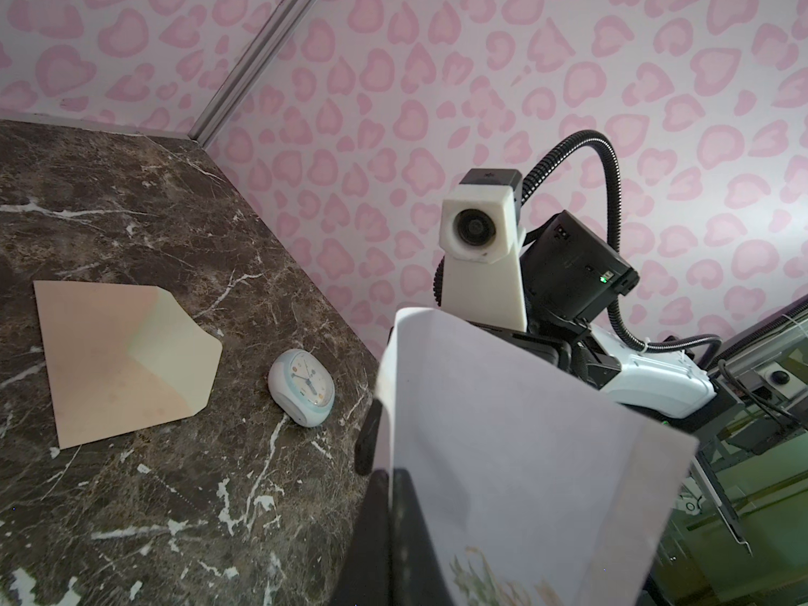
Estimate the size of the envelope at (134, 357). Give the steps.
True span ≈ 15.7 cm
Edge pixels: (122, 284), (146, 428)
Span in pixels = √((146 − 122)² + (428 − 284)²) = 146 px
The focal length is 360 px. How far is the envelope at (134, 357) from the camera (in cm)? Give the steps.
Depth = focal length × true span / span in pixels = 360 × 15.7 / 146 = 38.7 cm
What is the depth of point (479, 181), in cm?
18.8
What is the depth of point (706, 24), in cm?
59.8
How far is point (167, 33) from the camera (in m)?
0.552
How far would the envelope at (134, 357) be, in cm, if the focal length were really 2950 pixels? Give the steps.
Depth = focal length × true span / span in pixels = 2950 × 15.7 / 146 = 317.2 cm
